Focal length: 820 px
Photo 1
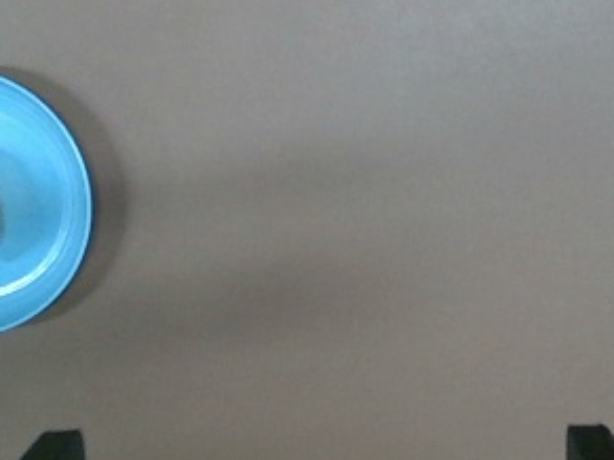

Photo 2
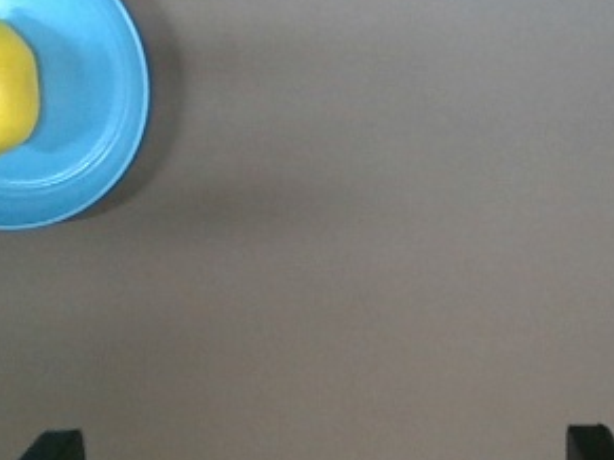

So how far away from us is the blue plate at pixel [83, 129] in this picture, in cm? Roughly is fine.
56 centimetres
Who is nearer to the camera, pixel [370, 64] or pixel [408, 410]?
pixel [370, 64]
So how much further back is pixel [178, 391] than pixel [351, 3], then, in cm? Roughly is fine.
10 centimetres
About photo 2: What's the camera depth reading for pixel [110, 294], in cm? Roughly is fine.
61 centimetres
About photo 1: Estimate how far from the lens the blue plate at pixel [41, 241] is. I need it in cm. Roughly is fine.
63 centimetres
